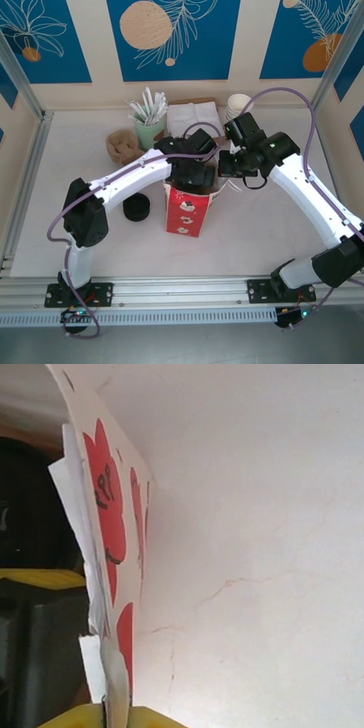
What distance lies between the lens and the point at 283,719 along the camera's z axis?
1.016ft

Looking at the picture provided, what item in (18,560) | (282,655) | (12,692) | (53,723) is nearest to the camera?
(53,723)

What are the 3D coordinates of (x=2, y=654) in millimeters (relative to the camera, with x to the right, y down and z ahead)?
(-45, 27, 108)

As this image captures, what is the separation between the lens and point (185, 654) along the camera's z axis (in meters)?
0.317

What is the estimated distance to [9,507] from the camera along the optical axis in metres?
0.207

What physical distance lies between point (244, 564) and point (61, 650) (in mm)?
201

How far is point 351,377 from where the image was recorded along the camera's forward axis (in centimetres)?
31.2

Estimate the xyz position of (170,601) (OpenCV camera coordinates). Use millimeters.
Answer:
(-8, 38, 318)

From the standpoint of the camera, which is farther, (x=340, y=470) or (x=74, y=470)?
(x=340, y=470)

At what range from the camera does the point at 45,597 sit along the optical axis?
4.58 inches

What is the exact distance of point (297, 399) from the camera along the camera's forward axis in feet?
1.033

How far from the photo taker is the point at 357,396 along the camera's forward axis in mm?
312

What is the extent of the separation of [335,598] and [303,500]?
67mm

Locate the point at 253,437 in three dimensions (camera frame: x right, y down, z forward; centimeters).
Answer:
(4.6, -7.2, 31.7)

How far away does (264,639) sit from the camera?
0.312 meters

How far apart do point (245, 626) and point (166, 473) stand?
117 mm

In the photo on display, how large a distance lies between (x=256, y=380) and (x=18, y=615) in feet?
0.849

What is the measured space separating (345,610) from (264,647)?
55 mm

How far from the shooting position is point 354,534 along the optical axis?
1.016 ft

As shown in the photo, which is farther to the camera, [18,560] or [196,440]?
[196,440]

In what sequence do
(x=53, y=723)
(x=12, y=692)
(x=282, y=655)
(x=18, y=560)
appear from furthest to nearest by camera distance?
(x=282, y=655) > (x=18, y=560) > (x=12, y=692) > (x=53, y=723)

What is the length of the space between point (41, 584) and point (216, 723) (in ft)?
0.753

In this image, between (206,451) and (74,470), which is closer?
(74,470)
